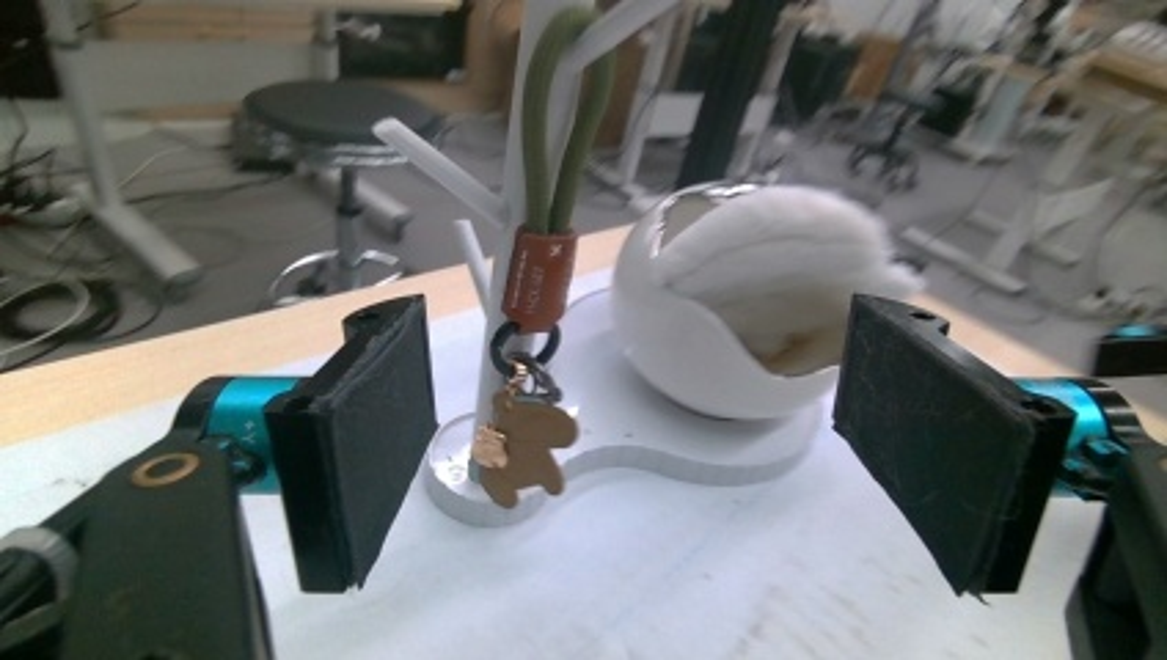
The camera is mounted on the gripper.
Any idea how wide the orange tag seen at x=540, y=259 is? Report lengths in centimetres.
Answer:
Around 1.9 centimeters
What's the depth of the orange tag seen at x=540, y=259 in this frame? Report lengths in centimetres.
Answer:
Around 19.3 centimeters
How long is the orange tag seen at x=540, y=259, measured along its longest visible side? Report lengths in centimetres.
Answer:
Around 3.3 centimeters
